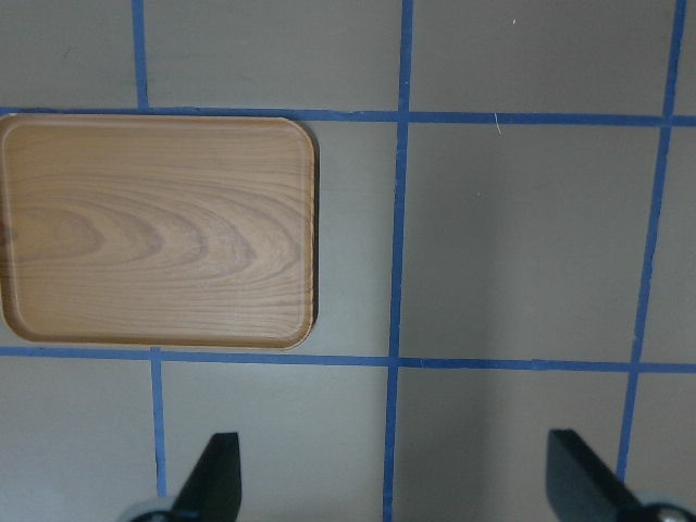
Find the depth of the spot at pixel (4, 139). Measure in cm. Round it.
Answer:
Depth: 47 centimeters.
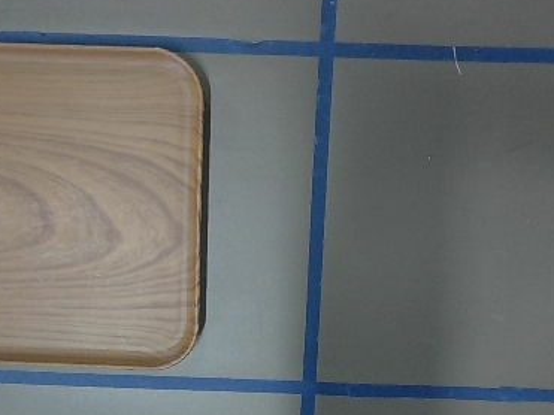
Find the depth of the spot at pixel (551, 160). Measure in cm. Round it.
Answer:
Depth: 48 centimeters.
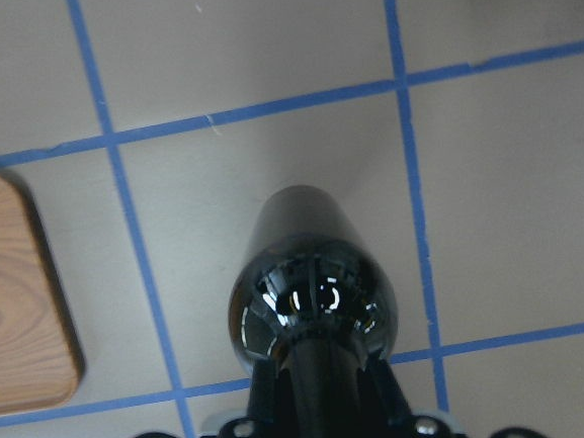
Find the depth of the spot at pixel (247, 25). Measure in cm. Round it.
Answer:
Depth: 37 centimeters.
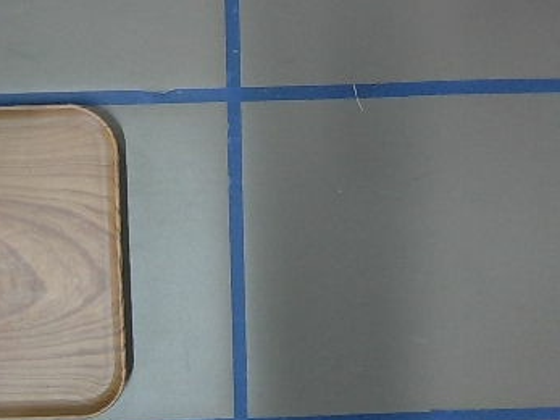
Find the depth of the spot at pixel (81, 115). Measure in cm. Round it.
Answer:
Depth: 51 centimeters.
